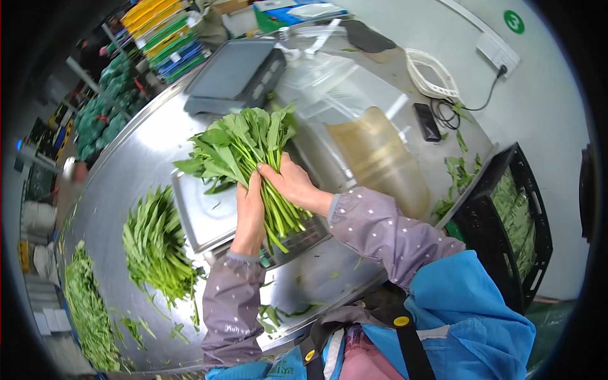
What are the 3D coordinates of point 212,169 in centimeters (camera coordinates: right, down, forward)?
(-17.7, -5.2, 37.1)

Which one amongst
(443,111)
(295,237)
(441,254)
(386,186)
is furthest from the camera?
(443,111)

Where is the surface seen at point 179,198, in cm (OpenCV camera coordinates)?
(-30.4, 1.1, 43.4)

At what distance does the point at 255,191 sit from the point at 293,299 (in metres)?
0.333

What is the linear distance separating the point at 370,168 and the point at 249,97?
1.417 ft

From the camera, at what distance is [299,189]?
0.303 m

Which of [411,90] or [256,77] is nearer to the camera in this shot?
[256,77]

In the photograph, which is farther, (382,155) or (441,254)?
(382,155)

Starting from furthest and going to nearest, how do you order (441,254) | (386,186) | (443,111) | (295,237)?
(443,111), (386,186), (295,237), (441,254)

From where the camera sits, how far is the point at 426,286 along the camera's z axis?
181 mm

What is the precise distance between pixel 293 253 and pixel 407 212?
34.0 centimetres

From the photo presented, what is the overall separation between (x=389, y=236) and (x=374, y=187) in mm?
302

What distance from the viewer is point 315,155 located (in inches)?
23.00

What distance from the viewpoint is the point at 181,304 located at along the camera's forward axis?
0.461 m

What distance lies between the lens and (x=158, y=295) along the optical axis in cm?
46.5

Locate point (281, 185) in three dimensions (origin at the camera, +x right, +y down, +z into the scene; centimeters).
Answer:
(-2.7, -1.4, 31.0)

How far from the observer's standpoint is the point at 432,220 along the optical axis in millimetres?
498

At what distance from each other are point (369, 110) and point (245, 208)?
503 mm

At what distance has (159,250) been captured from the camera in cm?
44.2

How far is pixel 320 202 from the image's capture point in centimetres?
29.7

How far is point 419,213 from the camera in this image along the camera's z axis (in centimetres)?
49.4

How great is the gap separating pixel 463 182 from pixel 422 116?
0.293 metres
